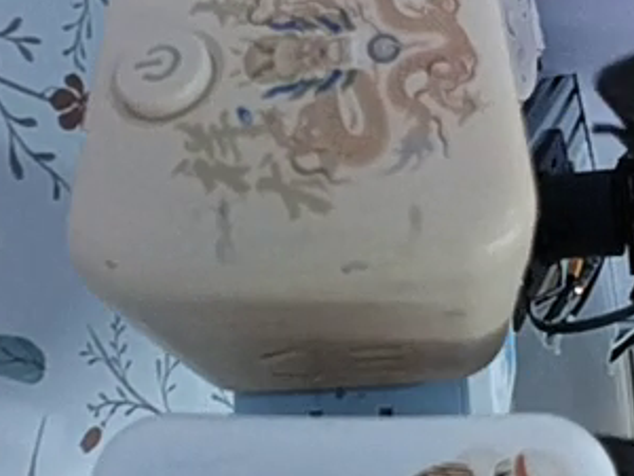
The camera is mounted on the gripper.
Operator: Now determine: pixel x=292, y=316 or pixel x=58, y=225, which is farther from the camera?
Robot: Farther: pixel x=58, y=225
Operator: If you measured straight from pixel x=392, y=195 to pixel x=113, y=295 with a ruler, what would you get?
Robot: It's about 3.5 cm.
Operator: Find the depth of pixel x=392, y=195.
Robot: Roughly 7.8 cm from the viewpoint.
